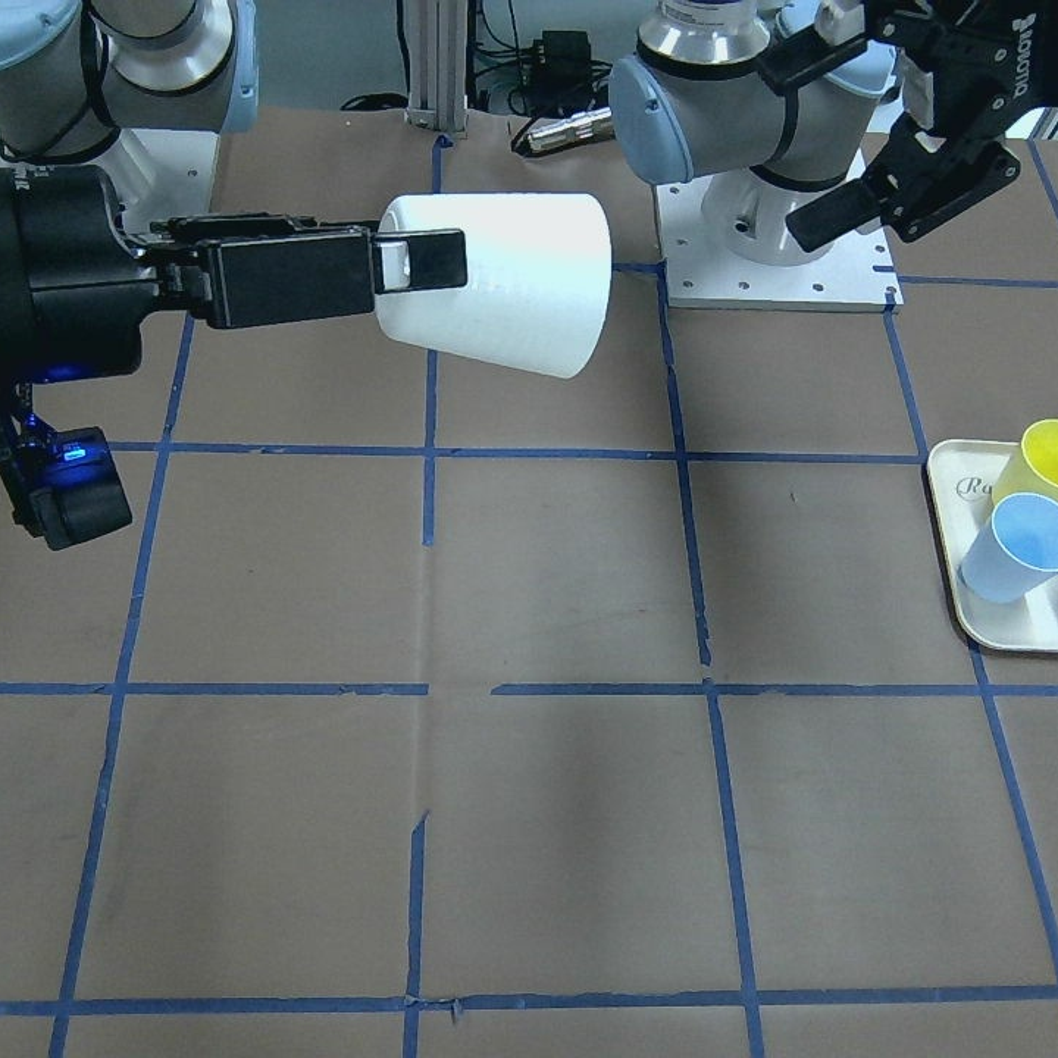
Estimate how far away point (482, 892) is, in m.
0.773
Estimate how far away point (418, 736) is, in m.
0.832
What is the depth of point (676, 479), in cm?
96.6
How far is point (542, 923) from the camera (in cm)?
76.7
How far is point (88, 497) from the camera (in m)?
0.363
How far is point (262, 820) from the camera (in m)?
0.796
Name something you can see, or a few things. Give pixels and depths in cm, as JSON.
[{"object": "yellow cup", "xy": [1057, 459], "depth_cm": 93.9}, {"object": "blue cup near tray corner", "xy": [1026, 537], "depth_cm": 90.6}, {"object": "cream plastic tray", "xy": [964, 476], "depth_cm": 98.0}]
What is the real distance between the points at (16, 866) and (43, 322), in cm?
57.2
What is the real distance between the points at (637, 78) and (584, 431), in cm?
31.7
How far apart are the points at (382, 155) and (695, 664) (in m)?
0.684
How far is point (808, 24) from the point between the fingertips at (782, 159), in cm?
5.5
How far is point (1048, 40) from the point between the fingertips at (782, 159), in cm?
11.1
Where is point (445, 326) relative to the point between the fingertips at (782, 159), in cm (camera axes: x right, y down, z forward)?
-14.1, 7.4, -1.4
